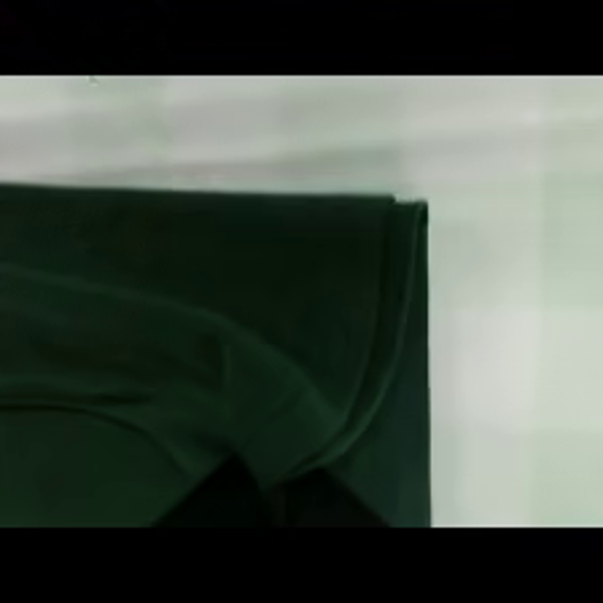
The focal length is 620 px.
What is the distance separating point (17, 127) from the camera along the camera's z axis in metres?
0.240

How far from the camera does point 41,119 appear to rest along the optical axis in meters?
0.235

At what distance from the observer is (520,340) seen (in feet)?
0.652

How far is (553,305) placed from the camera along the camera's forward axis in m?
0.193

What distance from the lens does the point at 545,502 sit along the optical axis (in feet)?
0.684

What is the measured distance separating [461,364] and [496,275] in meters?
0.031

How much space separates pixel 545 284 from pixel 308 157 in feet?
0.283

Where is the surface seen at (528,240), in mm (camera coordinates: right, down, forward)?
(83, -29, 191)

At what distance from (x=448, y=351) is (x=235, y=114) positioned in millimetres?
108

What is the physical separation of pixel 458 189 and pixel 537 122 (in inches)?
1.11

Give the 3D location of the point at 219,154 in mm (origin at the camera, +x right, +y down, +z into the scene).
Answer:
(-15, -63, 216)

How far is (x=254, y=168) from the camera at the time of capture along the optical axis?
0.699 feet

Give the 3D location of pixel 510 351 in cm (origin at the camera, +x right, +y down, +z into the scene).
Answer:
(8.1, 0.5, 20.1)

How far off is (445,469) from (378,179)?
10.3 centimetres

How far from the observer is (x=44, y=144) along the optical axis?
0.779ft

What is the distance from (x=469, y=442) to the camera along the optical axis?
211mm

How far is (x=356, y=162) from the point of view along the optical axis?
0.204m

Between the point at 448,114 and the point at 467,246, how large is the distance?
4.1 centimetres
